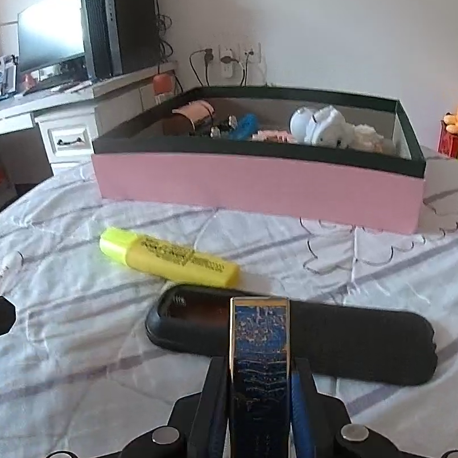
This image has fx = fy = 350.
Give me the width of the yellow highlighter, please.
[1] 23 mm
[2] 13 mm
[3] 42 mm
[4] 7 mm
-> 1
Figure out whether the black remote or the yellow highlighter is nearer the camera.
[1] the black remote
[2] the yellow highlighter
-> 1
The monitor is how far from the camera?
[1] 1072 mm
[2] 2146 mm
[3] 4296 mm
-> 1
